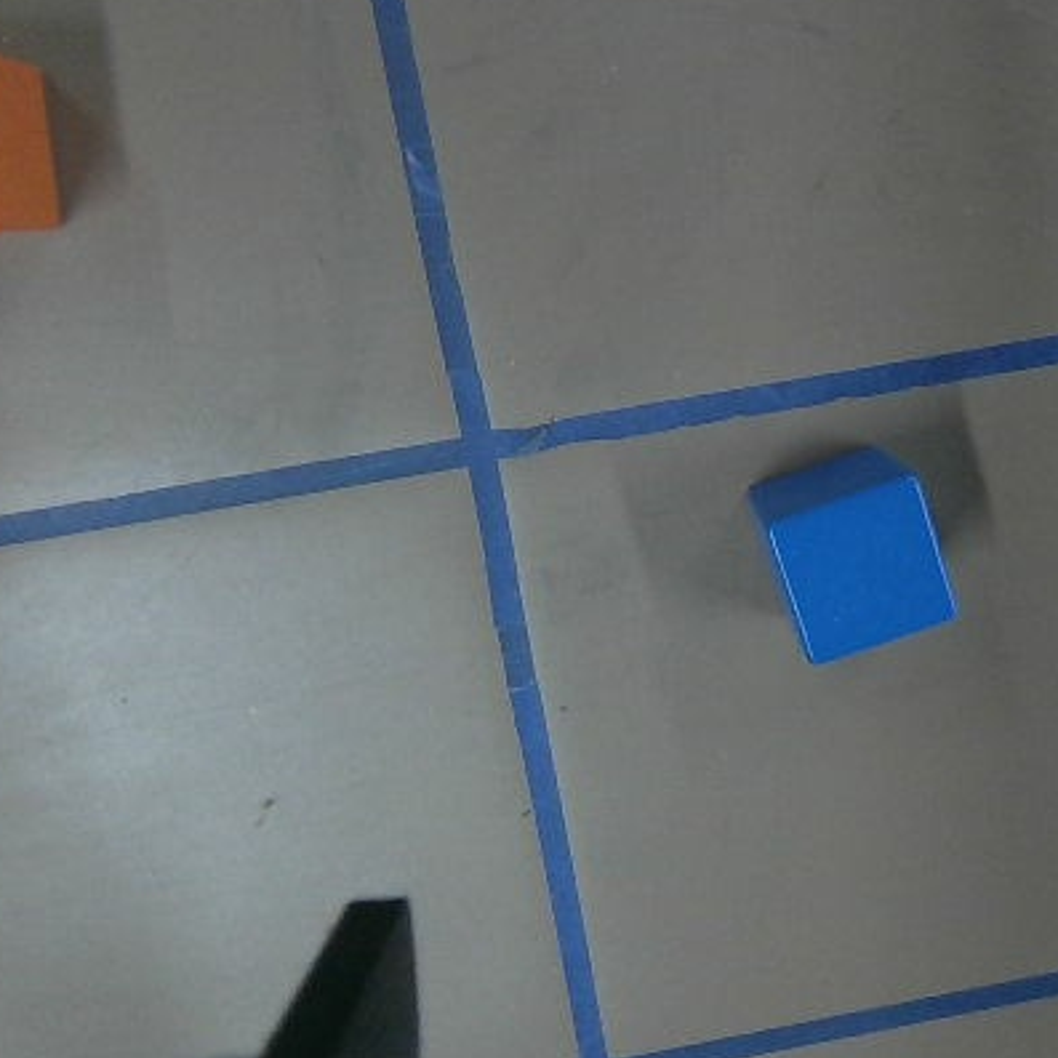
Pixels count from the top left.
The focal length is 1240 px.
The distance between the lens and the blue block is 37.6 centimeters.
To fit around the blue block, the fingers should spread 4.8 centimeters.
